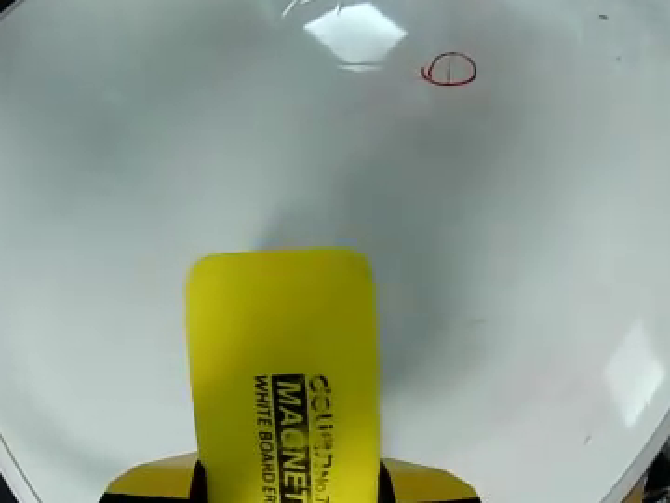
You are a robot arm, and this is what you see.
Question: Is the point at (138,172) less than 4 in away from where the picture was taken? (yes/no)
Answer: no

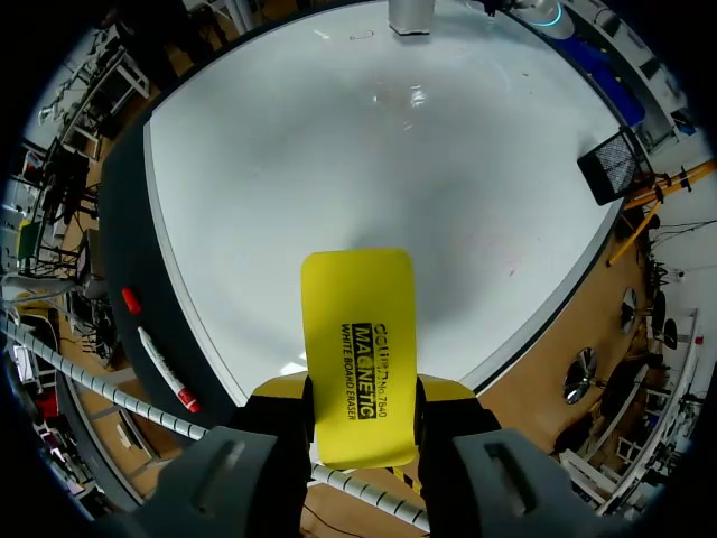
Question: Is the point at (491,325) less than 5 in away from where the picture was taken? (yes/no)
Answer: no

